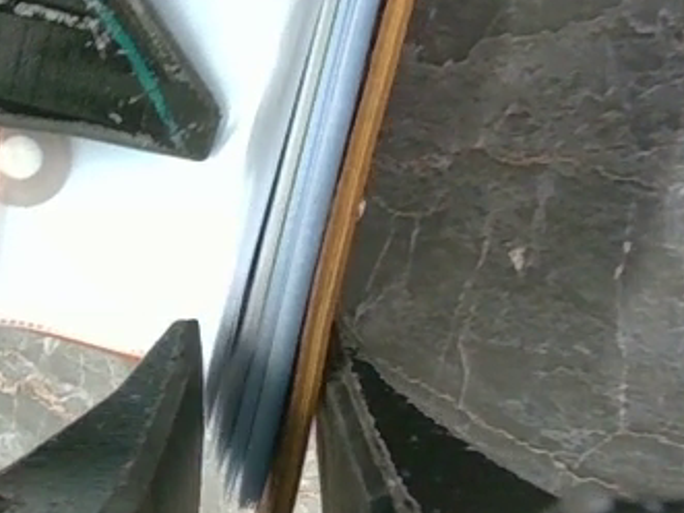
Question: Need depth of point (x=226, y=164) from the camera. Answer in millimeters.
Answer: roughly 176 millimetres

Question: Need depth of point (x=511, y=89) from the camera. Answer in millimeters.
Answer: roughly 181 millimetres

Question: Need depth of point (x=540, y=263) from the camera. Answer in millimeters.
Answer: roughly 177 millimetres

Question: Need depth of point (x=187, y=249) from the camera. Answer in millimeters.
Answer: roughly 180 millimetres

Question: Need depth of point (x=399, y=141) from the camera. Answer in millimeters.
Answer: roughly 190 millimetres

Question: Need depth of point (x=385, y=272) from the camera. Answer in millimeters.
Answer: roughly 190 millimetres

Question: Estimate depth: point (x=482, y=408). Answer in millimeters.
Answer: roughly 180 millimetres

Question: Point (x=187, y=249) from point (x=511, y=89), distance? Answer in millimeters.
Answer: roughly 73 millimetres

